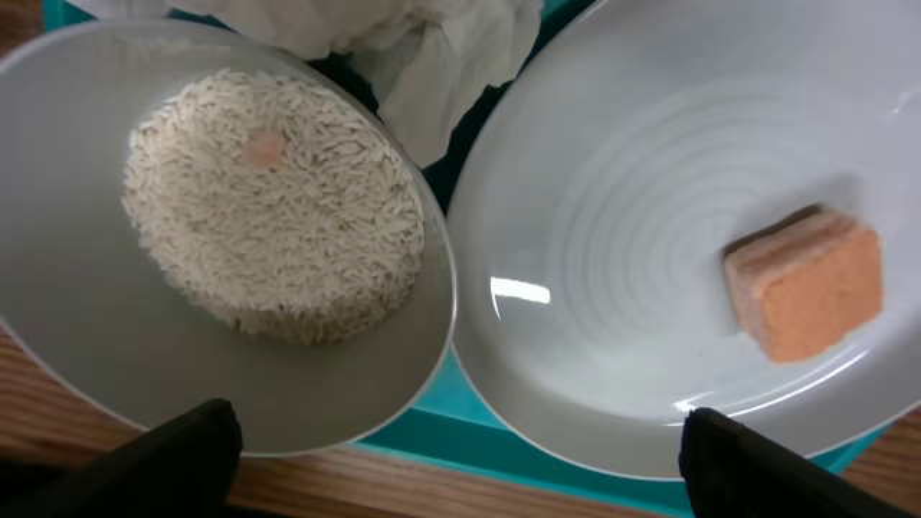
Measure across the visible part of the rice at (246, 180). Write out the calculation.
Actual size ≈ 9.1 cm
Edge pixels: (167, 101), (382, 317)
Apparent size = √((382 - 167)² + (317 - 101)²) = 305 px
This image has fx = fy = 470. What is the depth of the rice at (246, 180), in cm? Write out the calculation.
Depth = focal length · actual size / apparent size = 470 · 9.1 / 305 = 14.0 cm
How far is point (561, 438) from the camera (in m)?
0.182
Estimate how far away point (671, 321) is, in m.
0.170
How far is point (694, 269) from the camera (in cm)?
16.0
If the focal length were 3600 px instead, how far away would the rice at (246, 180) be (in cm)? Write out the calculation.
Depth = focal length · actual size / apparent size = 3600 · 9.1 / 305 = 107.4 cm
